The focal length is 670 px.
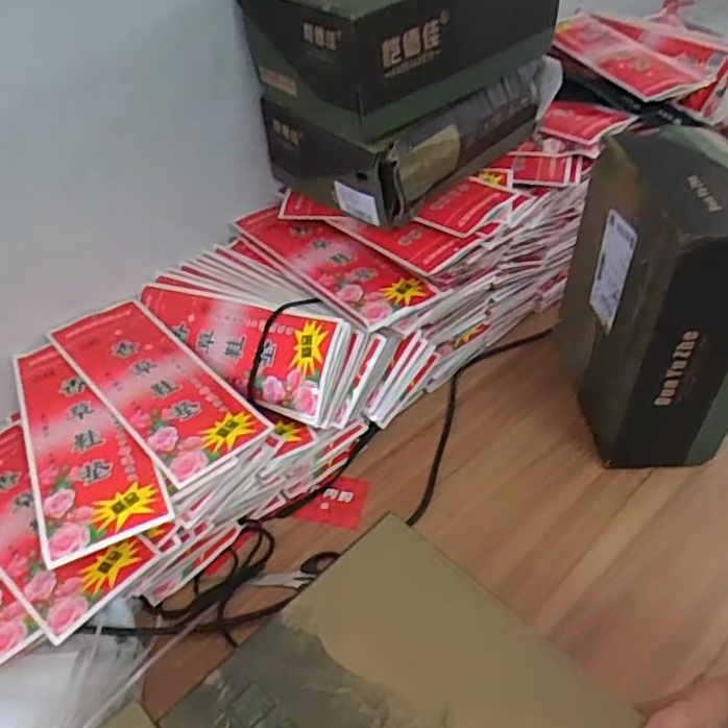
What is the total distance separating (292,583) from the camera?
28.24 inches

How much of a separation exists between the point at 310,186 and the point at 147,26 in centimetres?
28.7

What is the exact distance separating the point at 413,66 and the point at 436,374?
0.384 meters

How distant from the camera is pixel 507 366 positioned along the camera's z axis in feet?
3.078

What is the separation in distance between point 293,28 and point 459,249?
300 millimetres

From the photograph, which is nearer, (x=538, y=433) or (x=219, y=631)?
(x=219, y=631)

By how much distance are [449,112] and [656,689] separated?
2.094 ft

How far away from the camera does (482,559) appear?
733mm

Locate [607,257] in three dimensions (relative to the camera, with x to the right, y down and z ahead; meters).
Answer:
(0.288, -0.126, 0.787)

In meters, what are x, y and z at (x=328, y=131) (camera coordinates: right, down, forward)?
(-0.041, -0.262, 0.752)

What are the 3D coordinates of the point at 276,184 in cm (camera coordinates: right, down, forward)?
(-12.1, -24.9, 92.2)

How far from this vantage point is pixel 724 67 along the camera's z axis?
1066 millimetres

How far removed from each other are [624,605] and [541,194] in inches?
20.08

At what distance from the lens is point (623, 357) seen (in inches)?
29.53

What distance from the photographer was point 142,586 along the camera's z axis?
0.688m

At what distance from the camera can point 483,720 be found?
0.479 metres

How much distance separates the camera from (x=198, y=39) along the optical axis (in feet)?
2.656

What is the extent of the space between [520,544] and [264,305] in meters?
0.406

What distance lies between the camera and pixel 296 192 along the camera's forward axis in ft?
2.962

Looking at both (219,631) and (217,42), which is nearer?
(219,631)

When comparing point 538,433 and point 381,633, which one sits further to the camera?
point 538,433

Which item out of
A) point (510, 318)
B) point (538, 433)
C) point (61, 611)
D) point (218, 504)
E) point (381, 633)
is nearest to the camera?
point (381, 633)

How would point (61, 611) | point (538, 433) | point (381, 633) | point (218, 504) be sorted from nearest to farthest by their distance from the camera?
point (381, 633) < point (61, 611) < point (218, 504) < point (538, 433)
